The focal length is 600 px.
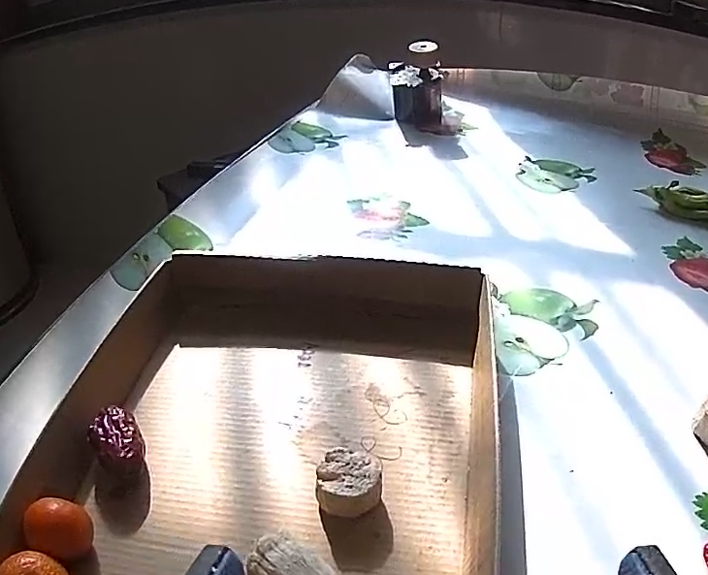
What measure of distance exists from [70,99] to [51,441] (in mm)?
1694

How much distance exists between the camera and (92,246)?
1.932m

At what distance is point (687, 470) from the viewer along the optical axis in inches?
9.93

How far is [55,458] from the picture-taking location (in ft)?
0.842

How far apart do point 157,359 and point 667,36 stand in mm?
1237

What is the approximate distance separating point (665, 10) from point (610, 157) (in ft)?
2.621

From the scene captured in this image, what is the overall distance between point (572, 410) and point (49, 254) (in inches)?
83.27

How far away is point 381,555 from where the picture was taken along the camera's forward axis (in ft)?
0.748

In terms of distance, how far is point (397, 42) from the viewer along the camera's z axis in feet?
4.304

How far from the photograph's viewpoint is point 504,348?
1.116 feet

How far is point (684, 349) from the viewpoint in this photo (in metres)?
0.328

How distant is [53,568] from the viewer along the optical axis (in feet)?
0.665

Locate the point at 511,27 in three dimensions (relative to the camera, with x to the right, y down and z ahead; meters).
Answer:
(0.326, -0.591, 1.211)

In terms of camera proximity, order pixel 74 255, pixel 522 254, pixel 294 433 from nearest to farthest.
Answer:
pixel 294 433 < pixel 522 254 < pixel 74 255

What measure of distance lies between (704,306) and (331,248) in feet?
0.898

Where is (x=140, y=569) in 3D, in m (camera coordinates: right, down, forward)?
(-0.097, 0.117, 0.227)

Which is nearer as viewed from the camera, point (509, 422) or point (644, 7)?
point (509, 422)

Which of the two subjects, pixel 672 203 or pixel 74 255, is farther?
pixel 74 255

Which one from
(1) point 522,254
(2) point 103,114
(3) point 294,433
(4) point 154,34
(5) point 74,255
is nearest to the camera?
(3) point 294,433

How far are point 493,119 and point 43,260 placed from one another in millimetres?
1874

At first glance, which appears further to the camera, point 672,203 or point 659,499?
point 672,203

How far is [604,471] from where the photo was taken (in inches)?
10.13

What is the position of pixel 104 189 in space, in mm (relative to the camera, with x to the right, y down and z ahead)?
(-799, -335, 1784)
